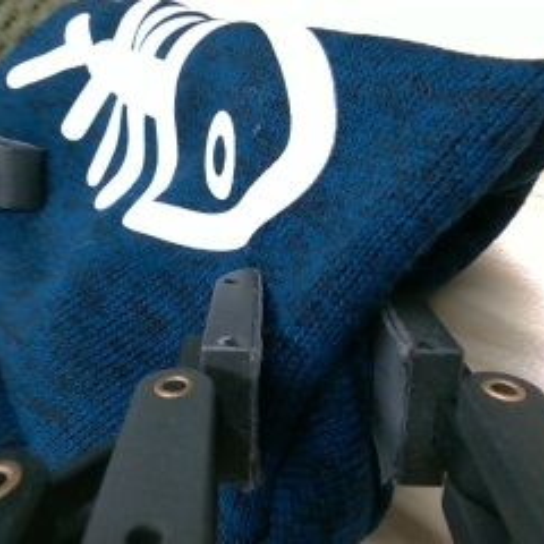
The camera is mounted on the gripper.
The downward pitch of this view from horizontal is 52 degrees.
